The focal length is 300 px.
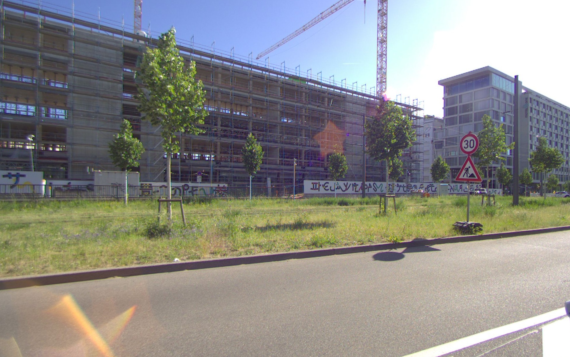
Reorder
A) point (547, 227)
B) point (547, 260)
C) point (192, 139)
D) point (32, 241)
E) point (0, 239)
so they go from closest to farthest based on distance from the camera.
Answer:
point (547, 260) → point (32, 241) → point (0, 239) → point (547, 227) → point (192, 139)

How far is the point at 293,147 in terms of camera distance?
5359 centimetres

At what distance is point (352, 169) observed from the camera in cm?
6242

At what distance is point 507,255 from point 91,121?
43624mm

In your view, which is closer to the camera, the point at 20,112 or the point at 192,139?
the point at 20,112

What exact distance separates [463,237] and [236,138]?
42904 mm

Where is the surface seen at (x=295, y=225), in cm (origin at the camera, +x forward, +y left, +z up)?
(1016, -37, -155)

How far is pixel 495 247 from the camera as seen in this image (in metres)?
7.19

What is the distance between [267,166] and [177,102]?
43.0 metres

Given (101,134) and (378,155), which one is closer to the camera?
(378,155)

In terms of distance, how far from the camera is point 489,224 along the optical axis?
31.6ft

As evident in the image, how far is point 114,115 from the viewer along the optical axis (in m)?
39.2

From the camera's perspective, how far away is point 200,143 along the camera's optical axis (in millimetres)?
43411

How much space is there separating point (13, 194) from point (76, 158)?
477 inches

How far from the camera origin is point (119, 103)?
130ft

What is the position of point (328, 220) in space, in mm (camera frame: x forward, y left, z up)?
(11344, -1656, -1525)

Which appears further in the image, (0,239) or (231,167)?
(231,167)

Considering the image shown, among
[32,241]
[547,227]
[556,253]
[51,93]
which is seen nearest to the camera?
[556,253]

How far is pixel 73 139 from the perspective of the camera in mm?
36982

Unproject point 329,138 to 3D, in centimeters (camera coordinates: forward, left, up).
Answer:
(6514, -976, 835)

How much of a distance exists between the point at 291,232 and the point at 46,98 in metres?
45.7

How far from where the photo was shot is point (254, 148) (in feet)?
88.2

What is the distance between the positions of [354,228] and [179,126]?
19.0 feet
